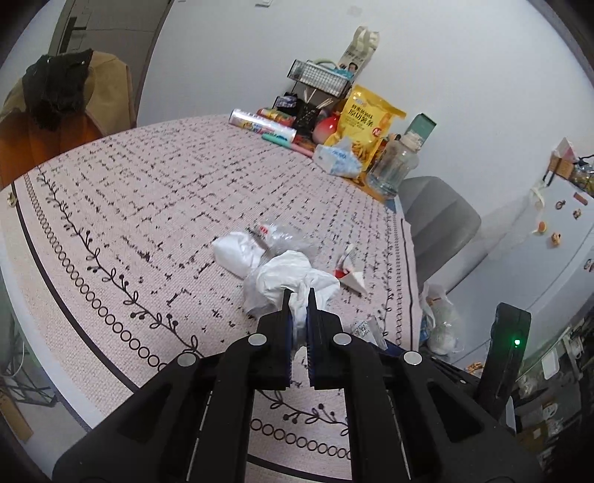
In terms of distance from the camera, by what margin does the spot at [463, 152] exceed the spot at [292, 197]? I need it in meters.
0.403 m
hey which is further back, the spot at [119, 210] or the spot at [483, 233]
the spot at [483, 233]
What depth does the camera see the spot at [312, 132] at? I need it in meters.
0.856 m
How far is the spot at [443, 126] from where the picture was taken? I need it in meters.
0.816 m
Please report the distance between the lens and the spot at [130, 360]. I need it in meters.
0.129 m
what is distance between the spot at [443, 126] and the spot at [483, 233]
I need it in meters.
0.600 m
